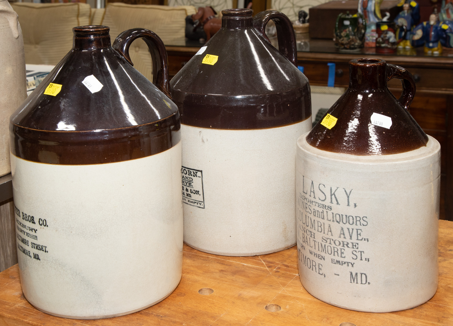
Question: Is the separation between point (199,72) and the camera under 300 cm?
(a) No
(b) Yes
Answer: (b) Yes

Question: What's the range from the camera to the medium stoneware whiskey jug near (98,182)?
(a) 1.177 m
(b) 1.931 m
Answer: (a) 1.177 m

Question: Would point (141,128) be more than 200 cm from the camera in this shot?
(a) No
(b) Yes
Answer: (a) No

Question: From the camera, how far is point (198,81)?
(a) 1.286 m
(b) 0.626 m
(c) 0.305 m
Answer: (a) 1.286 m

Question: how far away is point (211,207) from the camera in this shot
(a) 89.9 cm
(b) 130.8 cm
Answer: (b) 130.8 cm

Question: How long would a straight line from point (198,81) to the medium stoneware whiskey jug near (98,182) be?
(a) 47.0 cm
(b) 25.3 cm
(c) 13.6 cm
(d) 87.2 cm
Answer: (b) 25.3 cm

